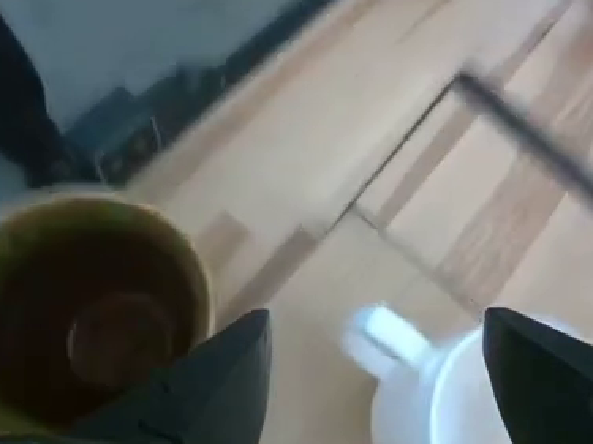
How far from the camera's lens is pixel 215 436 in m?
0.070

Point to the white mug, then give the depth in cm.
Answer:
(464, 416), 19.1 cm

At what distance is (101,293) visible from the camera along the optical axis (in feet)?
0.977

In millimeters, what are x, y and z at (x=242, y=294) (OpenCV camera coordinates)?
(-33, 45, 322)

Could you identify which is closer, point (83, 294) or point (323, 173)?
point (83, 294)

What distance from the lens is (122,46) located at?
4.460 ft

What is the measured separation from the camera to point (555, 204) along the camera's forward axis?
1.273 feet

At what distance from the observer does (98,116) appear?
288 mm

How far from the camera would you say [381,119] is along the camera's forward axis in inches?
15.11

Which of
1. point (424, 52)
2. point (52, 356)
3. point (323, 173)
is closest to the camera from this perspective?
point (52, 356)

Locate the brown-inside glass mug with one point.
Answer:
[67, 323]

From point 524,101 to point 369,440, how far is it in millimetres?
303

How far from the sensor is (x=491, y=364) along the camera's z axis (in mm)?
100

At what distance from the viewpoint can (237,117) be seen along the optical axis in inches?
14.27

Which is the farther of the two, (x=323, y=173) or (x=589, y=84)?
(x=589, y=84)

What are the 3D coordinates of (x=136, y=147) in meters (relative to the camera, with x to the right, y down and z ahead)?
(-0.092, -0.043, 0.306)

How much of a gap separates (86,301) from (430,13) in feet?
1.130

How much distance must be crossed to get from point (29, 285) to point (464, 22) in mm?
381

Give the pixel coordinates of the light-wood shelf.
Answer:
[294,293]

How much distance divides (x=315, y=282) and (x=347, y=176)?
104 millimetres
